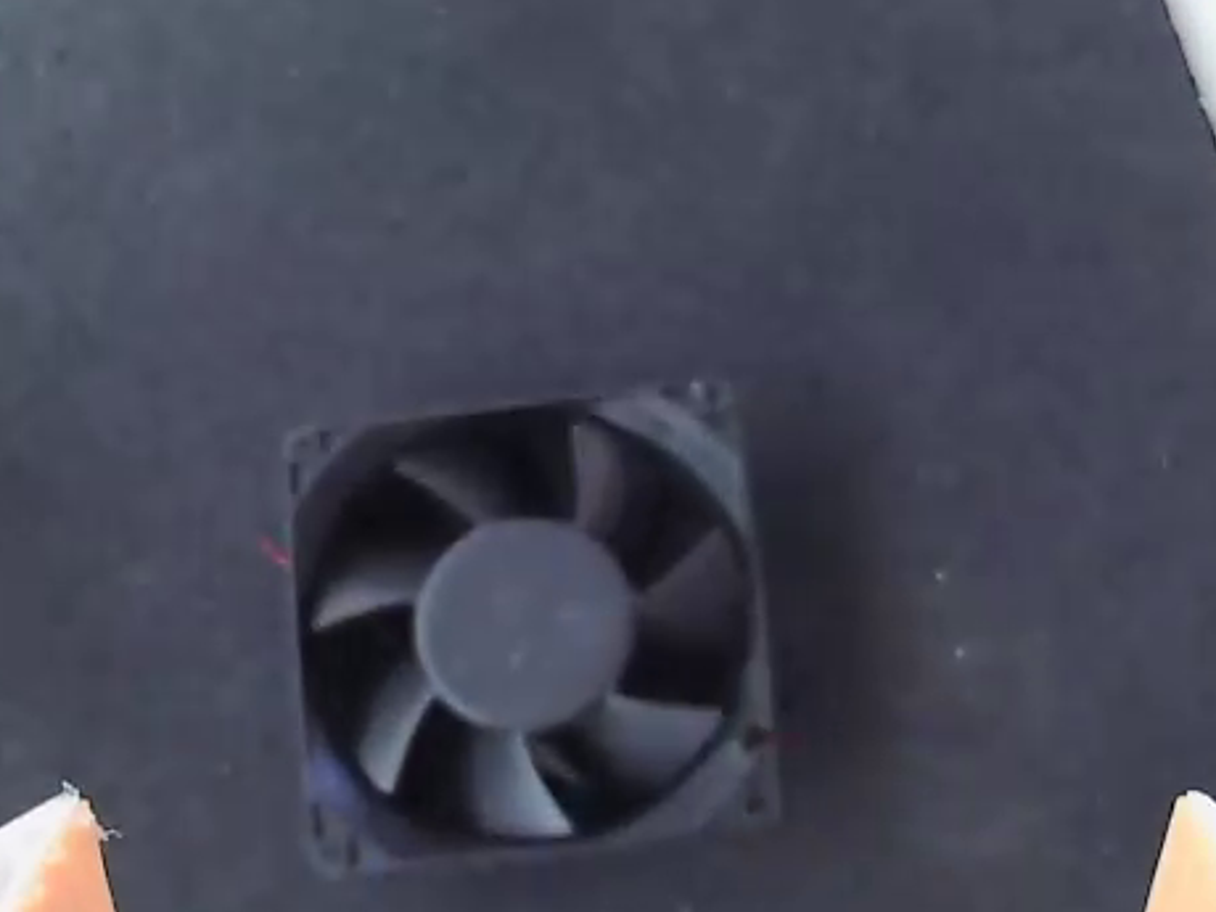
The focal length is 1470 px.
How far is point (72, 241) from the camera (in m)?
0.333
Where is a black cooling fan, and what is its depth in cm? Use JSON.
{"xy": [532, 617], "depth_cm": 29.1}
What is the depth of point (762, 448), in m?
0.327
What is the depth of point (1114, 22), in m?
0.345
